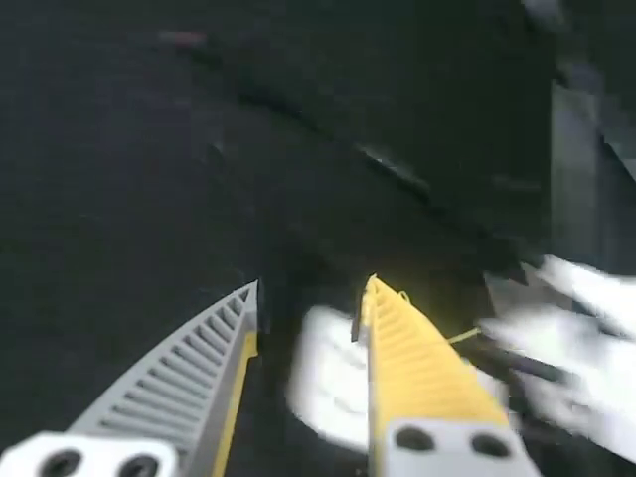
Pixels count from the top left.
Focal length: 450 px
I'd like the distance from the camera to the point at x=84, y=384. (in cm) A rough figure will do. Use a full sentence.

The point at x=84, y=384 lies at roughly 13 cm from the camera.

Give me the range from the camera to the point at x=153, y=385. (in cm) A rough figure will do. Use a full sentence.

Looking through the camera, the point at x=153, y=385 is about 9 cm away.

What depth does the camera see the point at x=90, y=32 at? (in cm) A rough figure will do. Use a full sentence.

Seen from the camera, the point at x=90, y=32 lies at a depth of 13 cm.

Based on this photo, what's the distance between the point at x=96, y=42 and the point at x=84, y=384? (in cm) A rough figure will do. Use a full sentence.

The distance separating the point at x=96, y=42 and the point at x=84, y=384 is roughly 10 cm.

How far away from the viewer does the point at x=96, y=42 sit? (in cm) A rough figure will do. Use a full sentence.

The point at x=96, y=42 appears at a camera distance of 13 cm.

Need depth of the point at x=36, y=120 from the camera. (in cm) A rough figure will do. Use a full sentence.

From where the picture was taken, the point at x=36, y=120 is about 13 cm away.

Tell me how far it is between the point at x=90, y=32 and the point at x=396, y=235. (in cm) A rough figure will do. Use a full sentence.

Measured in 3D, the distance from the point at x=90, y=32 to the point at x=396, y=235 is 11 cm.

